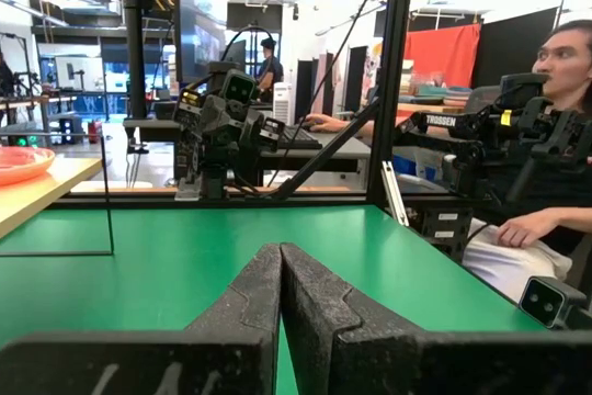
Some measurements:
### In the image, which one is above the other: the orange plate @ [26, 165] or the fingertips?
the orange plate @ [26, 165]

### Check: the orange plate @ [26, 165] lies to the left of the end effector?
yes

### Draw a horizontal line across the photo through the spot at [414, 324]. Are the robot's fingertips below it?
no

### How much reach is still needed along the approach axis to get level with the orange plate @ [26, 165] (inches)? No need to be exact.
11 in

